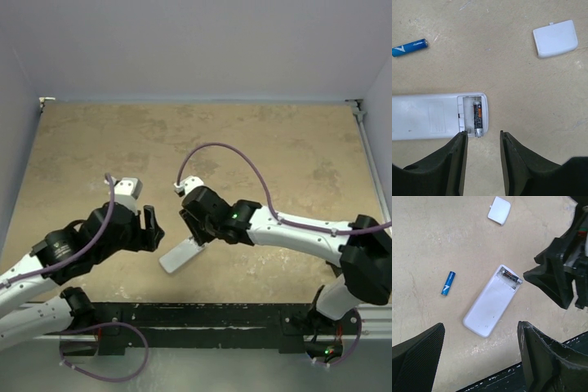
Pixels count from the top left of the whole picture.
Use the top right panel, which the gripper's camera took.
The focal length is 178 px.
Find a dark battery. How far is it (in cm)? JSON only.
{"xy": [477, 118], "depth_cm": 20.8}
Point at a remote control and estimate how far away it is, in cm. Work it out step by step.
Position in the image: (420, 117)
Endpoints: (430, 94), (432, 138)
Apparent span = sqrt((432 - 430)^2 + (138 - 94)^2) = 44 px
Real span: about 5.3 cm
Distance = focal length * real span / apparent span = 178 * 5.3 / 44 = 21.4 cm
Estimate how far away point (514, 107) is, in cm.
22.6
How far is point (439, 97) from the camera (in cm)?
20.6
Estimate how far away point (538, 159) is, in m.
0.082
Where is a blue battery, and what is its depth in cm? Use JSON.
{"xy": [408, 47], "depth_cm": 20.3}
